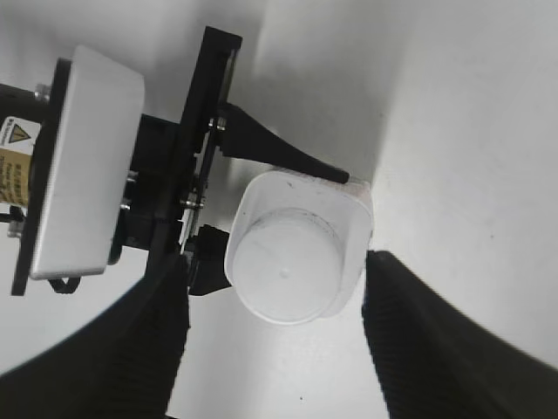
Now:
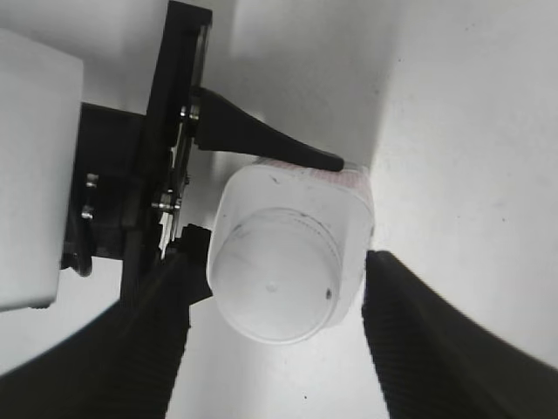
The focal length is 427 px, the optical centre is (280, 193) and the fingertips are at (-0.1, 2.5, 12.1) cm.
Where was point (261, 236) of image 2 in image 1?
[277, 229]
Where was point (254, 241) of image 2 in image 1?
[271, 233]
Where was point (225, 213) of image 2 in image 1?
[245, 211]
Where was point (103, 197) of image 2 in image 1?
[139, 192]
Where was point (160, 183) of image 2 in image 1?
[188, 184]
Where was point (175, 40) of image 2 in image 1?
[209, 60]
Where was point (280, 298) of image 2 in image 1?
[291, 283]
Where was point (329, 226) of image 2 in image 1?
[335, 226]
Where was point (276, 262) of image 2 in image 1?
[289, 252]
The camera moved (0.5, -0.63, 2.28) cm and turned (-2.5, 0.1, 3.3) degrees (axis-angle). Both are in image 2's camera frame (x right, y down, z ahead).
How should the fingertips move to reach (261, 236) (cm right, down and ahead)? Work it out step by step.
In image 1: (277, 229)
Lens distortion: small
With the camera's turn undone = (277, 229) rotated by (2.5, -0.1, -3.3) degrees = (278, 210)
Parallax in y = 210 - 236 = -26 px
Pixels from centre = 210 - 193 = 17 px
Depth = (focal length × move down - pixels from centre × move ahead) / parallax = (427 × (-0.63) - 17 × 2.28) / (-26) = (-269.01 - 38.76) / (-26) = -307.77 / (-26) = 11.8 cm
Right of the camera = (x - centre x) × depth / focal length = (261 - 280) × 11.8 / 427 = -0.5 cm
Down from the camera = (y - centre y) × depth / focal length = (236 - 193) × 11.8 / 427 = 1.2 cm
From the fingertips = (right, down, depth) - fingertips = (-0.5, 1.2, 11.8) - (-0.1, 2.5, 12.1) = (-0.4, -1.3, -0.3) cm
Is that point where the fingertips would close? maybe
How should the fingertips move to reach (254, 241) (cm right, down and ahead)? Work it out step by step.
In image 1: (271, 233)
Lens distortion: small
With the camera's turn undone = (271, 233) rotated by (2.5, -0.1, -3.3) degrees = (272, 215)
Parallax in y = 215 - 241 = -26 px
Pixels from centre = 215 - 193 = 22 px
Depth = (focal length × move down - pixels from centre × move ahead) / parallax = (427 × (-0.63) - 22 × 2.28) / (-26) = (-269.01 - 50.16) / (-26) = -319.17 / (-26) = 12.3 cm
Right of the camera = (x - centre x) × depth / focal length = (254 - 280) × 12.3 / 427 = -0.7 cm
Down from the camera = (y - centre y) × depth / focal length = (241 - 193) × 12.3 / 427 = 1.4 cm
From the fingertips = (right, down, depth) - fingertips = (-0.7, 1.4, 12.3) - (-0.1, 2.5, 12.1) = (-0.6, -1.1, 0.2) cm
Is that point where the fingertips would close? maybe
